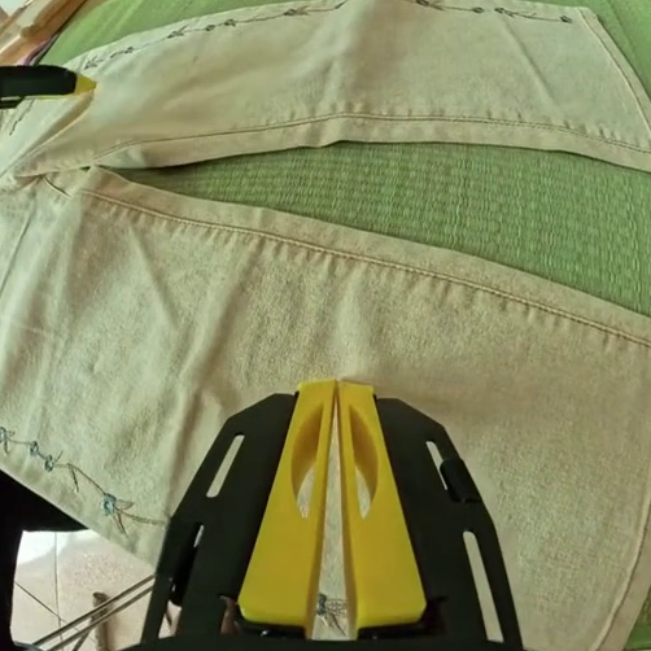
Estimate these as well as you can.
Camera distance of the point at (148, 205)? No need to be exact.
9in

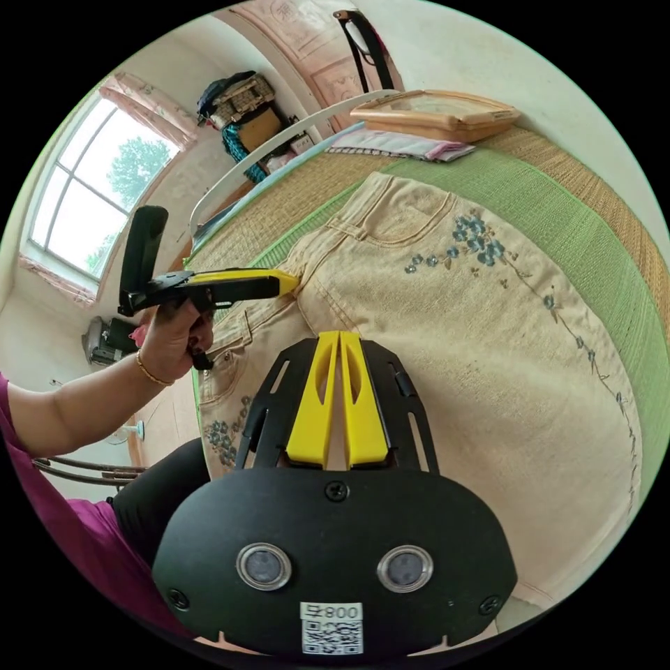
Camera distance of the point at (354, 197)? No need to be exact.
9in

